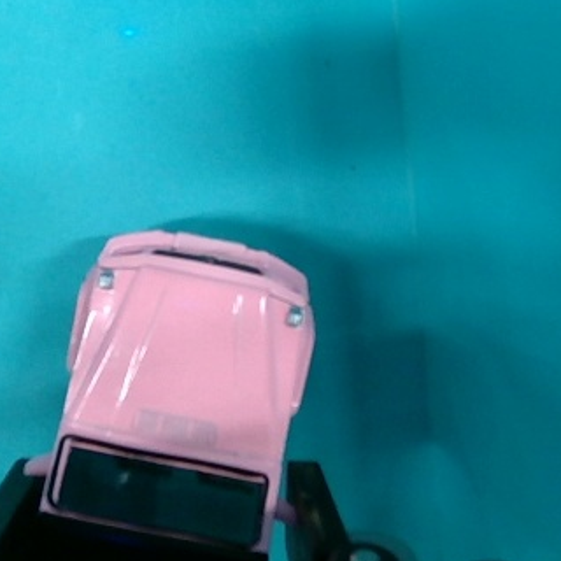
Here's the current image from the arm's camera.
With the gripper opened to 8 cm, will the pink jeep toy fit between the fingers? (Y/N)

Y

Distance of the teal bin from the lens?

approximately 14.7 cm

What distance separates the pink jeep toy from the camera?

approximately 13.8 cm

